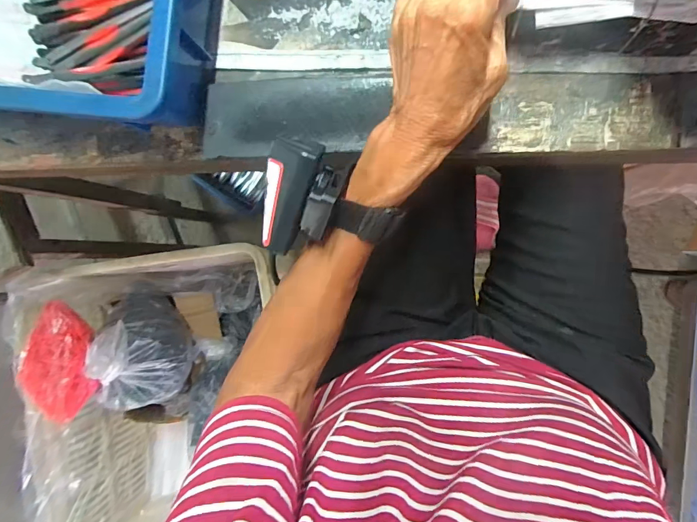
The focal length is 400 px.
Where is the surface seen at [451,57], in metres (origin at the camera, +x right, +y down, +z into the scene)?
(0.054, -0.106, 0.208)

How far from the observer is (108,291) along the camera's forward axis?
0.717 m

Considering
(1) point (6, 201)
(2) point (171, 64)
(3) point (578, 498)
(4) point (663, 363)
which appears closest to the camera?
(3) point (578, 498)

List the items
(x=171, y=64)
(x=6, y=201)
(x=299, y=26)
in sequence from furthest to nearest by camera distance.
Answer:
1. (x=6, y=201)
2. (x=299, y=26)
3. (x=171, y=64)

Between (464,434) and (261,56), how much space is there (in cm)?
33.2

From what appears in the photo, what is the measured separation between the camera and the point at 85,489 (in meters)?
0.722

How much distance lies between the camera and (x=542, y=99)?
29.7 cm

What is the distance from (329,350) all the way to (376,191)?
0.404 feet

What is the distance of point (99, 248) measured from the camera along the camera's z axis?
72.1 cm

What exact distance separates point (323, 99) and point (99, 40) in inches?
6.34

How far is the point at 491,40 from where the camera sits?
22.8cm

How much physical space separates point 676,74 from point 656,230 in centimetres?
59.1

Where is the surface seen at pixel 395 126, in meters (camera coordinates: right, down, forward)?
(0.029, -0.083, 0.248)

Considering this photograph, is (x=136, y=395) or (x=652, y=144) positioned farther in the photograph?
(x=136, y=395)

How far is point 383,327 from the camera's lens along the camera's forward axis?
395 millimetres

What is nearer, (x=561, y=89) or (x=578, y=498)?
(x=578, y=498)

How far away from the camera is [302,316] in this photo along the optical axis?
266 mm

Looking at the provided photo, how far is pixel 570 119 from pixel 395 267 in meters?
0.193

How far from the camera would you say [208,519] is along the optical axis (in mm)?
202

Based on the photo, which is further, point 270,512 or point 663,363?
point 663,363

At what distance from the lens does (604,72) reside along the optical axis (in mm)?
288

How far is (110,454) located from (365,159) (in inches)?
32.44

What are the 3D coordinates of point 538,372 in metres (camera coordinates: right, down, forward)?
(0.162, 0.095, 0.336)
